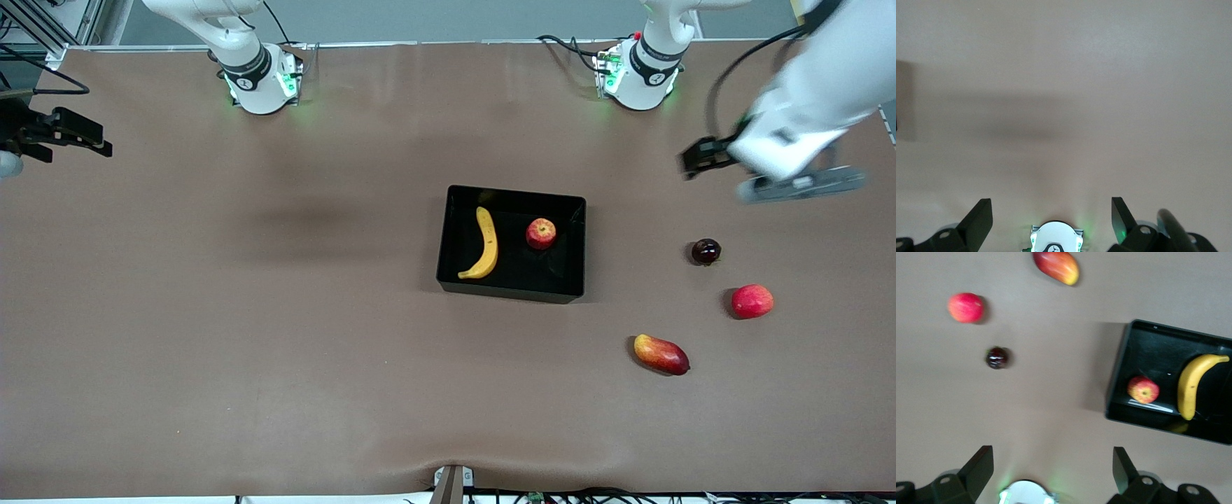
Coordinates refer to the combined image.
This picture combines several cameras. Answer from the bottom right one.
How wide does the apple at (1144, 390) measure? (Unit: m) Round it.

About 0.08m across.

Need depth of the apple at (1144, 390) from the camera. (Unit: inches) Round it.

Looks like 20in.

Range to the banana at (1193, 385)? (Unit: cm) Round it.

52cm, roughly.

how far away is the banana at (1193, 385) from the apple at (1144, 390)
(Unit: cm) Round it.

Approximately 13cm.

